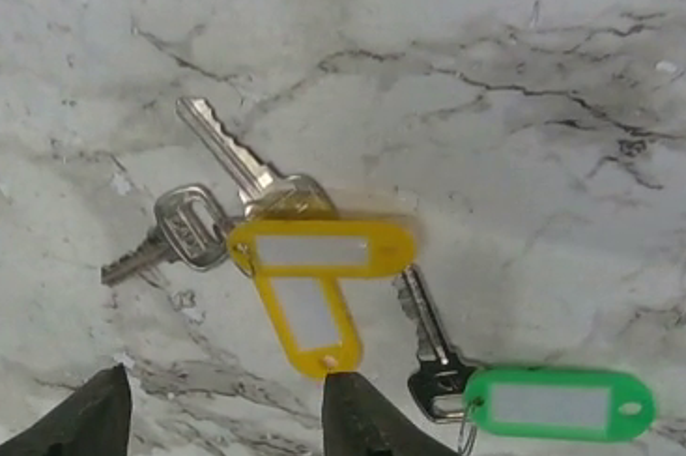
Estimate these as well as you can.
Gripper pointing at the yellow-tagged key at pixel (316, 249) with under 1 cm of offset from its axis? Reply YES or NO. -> NO.
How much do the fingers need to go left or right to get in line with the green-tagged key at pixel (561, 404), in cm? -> Right by 8.9 cm.
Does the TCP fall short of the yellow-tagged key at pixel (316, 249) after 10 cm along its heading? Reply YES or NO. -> NO.
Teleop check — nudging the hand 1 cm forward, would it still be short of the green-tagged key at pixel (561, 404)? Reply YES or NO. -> YES.
